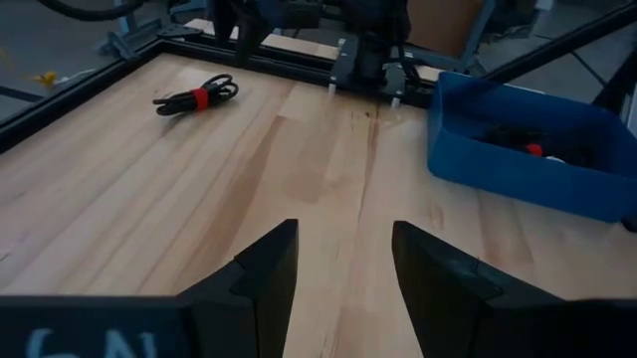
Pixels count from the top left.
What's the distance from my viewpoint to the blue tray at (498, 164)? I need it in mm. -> 370
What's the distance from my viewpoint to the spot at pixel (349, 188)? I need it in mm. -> 373
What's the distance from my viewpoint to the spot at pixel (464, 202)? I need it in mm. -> 381
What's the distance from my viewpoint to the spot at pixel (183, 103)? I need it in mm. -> 421
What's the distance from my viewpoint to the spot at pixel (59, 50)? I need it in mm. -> 2270
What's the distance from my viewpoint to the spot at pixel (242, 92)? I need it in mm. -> 499
